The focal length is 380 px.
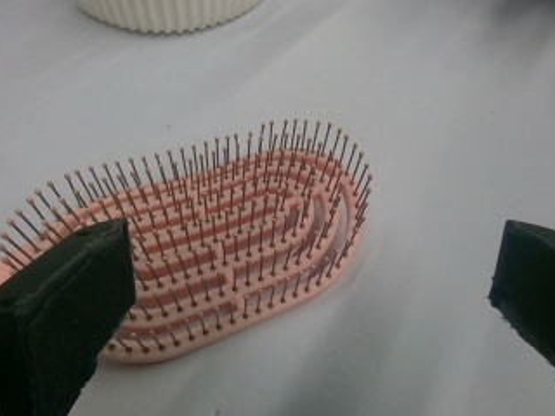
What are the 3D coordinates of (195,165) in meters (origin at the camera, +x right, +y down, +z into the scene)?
(-0.039, -0.020, 0.177)

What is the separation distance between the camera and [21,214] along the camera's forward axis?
0.484ft

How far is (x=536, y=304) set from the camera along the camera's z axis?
7.9cm

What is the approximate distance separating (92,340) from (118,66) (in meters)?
0.187

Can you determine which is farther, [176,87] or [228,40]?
[228,40]

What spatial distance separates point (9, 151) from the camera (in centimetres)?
17.4

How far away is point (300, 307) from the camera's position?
145mm

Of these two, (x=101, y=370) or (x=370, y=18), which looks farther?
(x=370, y=18)

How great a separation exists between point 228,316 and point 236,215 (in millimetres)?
40

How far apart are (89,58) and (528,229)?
0.231m

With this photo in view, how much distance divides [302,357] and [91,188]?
0.115 metres

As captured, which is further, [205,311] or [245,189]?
[245,189]

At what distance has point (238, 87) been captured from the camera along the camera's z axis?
0.214 metres

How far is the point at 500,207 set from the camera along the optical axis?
7.16 inches

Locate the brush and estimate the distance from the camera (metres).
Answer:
[233,243], 0.146 metres

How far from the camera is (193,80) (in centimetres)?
21.4

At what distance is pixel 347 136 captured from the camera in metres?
0.199

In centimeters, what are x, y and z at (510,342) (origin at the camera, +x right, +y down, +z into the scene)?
(9.0, 5.2, 14.4)
